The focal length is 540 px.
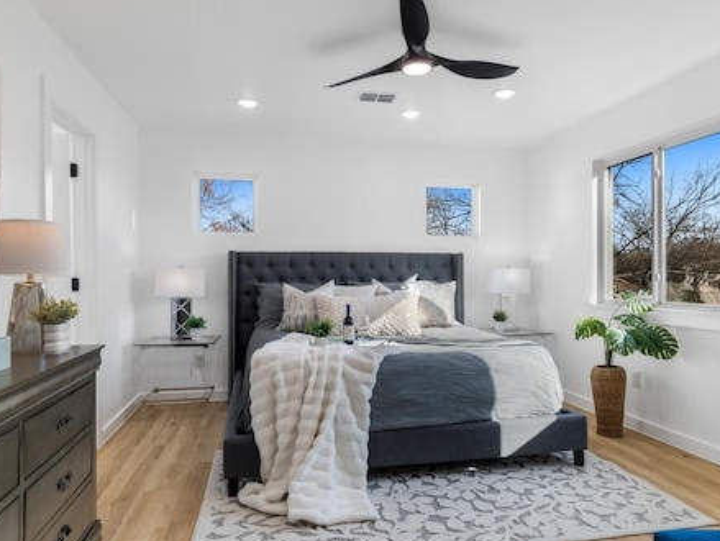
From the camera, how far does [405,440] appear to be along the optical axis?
301 centimetres

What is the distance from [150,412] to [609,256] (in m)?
4.13

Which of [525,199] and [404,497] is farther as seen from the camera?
[525,199]

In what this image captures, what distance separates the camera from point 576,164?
4.81 m

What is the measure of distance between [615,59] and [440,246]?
2647 mm

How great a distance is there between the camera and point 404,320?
423cm

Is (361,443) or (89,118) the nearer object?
(361,443)

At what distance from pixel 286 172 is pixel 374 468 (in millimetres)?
3126

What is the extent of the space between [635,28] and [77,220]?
3.64 metres

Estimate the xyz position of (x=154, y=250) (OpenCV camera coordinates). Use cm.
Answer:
(-189, -19, 511)

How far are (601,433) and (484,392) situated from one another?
4.57 feet

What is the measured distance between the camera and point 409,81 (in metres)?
3.72

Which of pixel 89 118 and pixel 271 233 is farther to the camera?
pixel 271 233

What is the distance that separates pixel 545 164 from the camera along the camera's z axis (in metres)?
5.35

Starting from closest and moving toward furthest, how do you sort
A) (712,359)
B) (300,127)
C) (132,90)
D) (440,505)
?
(440,505), (712,359), (132,90), (300,127)

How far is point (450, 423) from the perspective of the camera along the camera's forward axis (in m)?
3.08

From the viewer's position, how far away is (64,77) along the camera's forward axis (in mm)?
3221

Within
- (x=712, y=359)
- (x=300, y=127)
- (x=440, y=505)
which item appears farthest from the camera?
(x=300, y=127)

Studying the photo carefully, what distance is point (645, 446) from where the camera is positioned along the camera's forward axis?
144 inches

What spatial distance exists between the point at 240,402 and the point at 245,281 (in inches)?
82.5

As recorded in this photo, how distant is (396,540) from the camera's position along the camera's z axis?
7.93ft

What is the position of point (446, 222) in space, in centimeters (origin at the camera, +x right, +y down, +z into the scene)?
(93, -51, 568)

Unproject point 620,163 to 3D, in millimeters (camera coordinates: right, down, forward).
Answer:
(2175, -895, 4392)
